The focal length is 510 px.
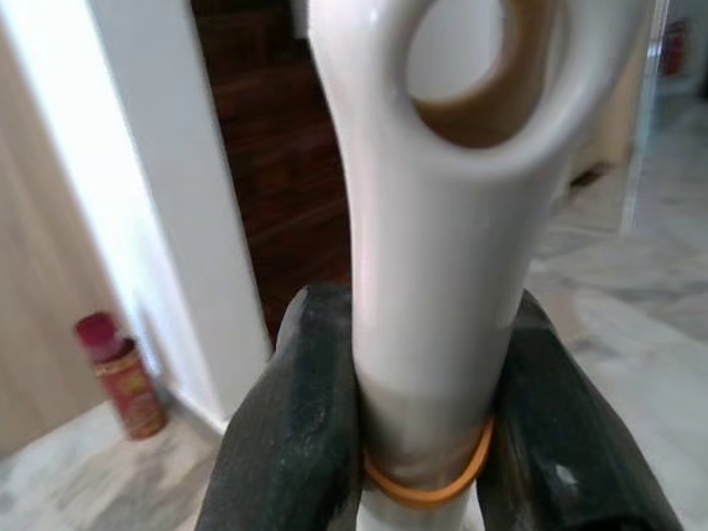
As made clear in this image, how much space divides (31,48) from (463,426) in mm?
1079

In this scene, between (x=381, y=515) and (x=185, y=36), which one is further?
(x=185, y=36)

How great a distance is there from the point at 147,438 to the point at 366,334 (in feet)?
4.249

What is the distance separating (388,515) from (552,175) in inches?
2.25

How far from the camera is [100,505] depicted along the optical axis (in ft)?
3.409

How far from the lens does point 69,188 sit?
1107mm

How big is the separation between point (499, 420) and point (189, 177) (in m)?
0.866

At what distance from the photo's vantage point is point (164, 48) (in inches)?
31.31

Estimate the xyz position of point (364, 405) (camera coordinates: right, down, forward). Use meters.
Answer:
(0.001, 0.019, 0.067)

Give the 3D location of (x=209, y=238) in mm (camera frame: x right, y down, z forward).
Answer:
(-256, -48, 907)

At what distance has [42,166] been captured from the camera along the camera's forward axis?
1070 millimetres

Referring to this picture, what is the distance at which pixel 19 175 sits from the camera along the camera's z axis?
1045mm

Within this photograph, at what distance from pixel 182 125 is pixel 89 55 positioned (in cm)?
15.6

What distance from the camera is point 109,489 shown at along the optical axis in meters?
1.073

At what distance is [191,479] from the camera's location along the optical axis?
3.518 feet

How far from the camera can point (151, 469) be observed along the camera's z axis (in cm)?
110.7

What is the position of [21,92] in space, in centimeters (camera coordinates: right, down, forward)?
(-64.2, -33.5, 100.4)

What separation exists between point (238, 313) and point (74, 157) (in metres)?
0.430

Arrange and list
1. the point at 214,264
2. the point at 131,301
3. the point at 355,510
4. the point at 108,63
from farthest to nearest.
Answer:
the point at 131,301 > the point at 214,264 > the point at 108,63 > the point at 355,510

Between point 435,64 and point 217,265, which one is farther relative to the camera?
point 217,265

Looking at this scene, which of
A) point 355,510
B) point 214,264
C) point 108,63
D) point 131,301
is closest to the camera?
point 355,510

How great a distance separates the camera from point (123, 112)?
0.777m
